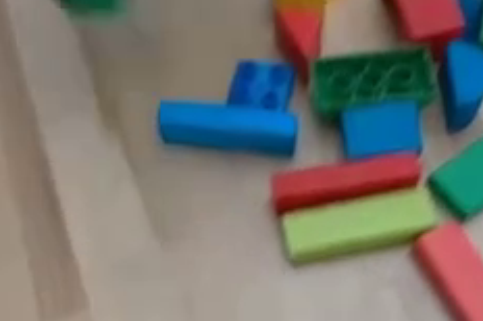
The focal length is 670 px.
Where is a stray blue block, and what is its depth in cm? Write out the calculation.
Position in the image: (207, 126)
Opposite edges: (160, 119), (296, 135)
Span in the image = sqrt((296 - 160)^2 + (135 - 119)^2) = 137 px
Real span: about 7.4 cm
Depth = focal length * real span / span in the image = 670 * 7.4 / 137 = 36.2 cm
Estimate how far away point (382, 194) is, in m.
0.345
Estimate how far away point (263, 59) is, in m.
0.399
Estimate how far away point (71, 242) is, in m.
0.370
